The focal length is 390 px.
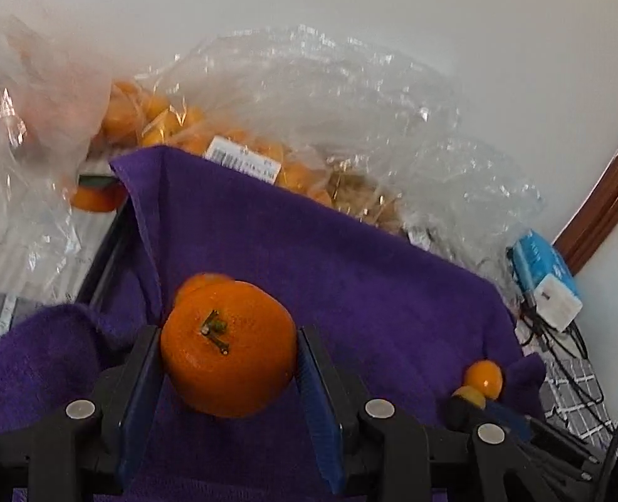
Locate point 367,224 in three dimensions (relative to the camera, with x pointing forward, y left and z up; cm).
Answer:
(29.5, -4.6, 2.0)

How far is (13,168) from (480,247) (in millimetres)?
466

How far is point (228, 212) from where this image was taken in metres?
0.253

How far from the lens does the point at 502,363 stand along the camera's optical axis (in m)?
0.287

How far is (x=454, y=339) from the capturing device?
1.005ft

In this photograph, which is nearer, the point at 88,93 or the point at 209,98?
the point at 88,93

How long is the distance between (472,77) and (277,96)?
248mm

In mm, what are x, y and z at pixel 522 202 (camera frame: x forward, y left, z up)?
(391, -248, 52)

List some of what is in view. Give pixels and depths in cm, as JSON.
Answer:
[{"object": "mandarin", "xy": [229, 348], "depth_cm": 9.4}]

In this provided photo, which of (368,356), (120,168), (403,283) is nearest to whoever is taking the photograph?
(120,168)

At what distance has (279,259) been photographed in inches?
10.42

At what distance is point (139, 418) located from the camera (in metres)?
0.073

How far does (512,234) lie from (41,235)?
2.053ft

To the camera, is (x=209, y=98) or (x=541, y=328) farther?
(x=541, y=328)

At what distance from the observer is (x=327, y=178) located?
1.123 ft

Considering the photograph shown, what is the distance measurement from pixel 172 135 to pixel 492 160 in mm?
327

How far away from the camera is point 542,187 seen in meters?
0.531

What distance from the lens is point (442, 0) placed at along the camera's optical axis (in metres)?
0.327
